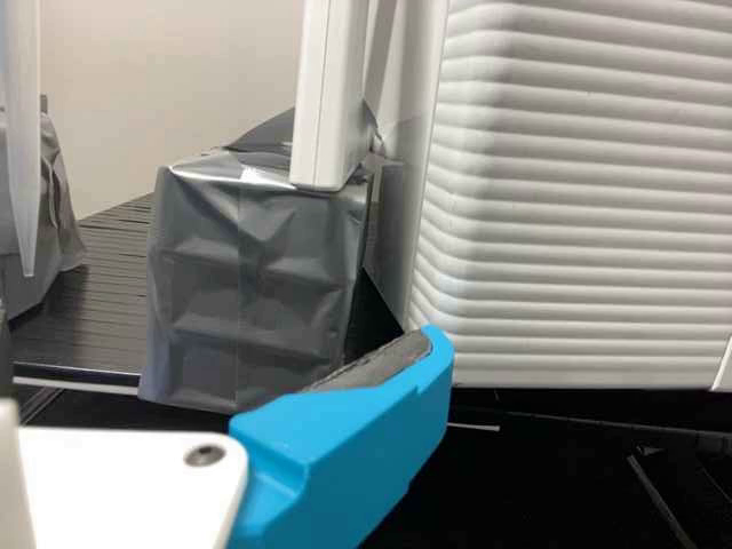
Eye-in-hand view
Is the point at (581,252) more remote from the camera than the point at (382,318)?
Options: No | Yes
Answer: No
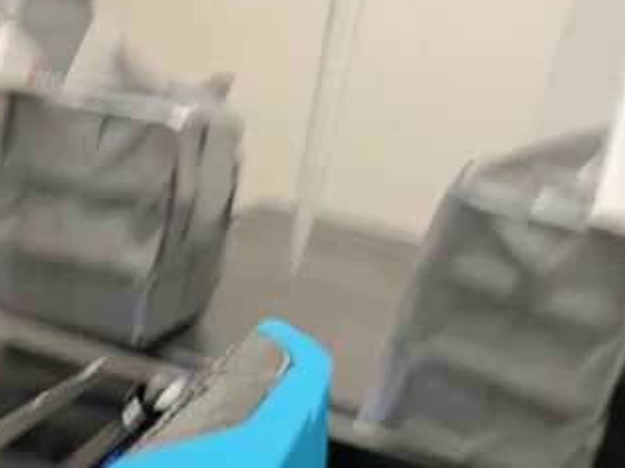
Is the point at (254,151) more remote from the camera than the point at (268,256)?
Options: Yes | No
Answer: Yes
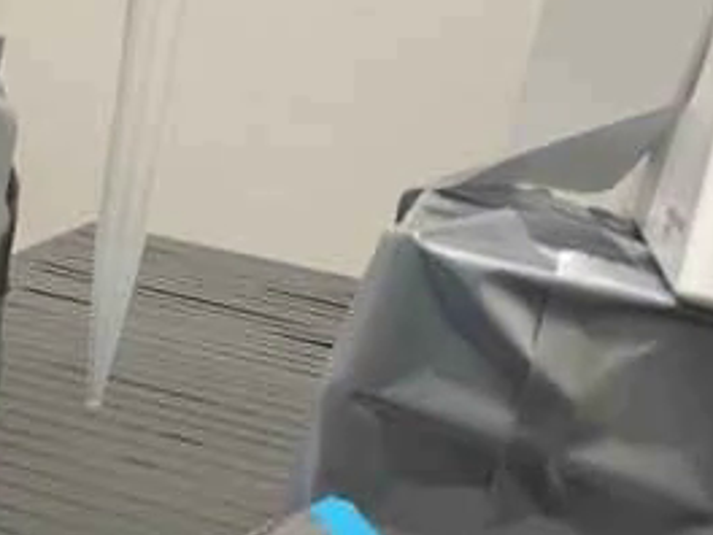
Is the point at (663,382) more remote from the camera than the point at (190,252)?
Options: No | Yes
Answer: No
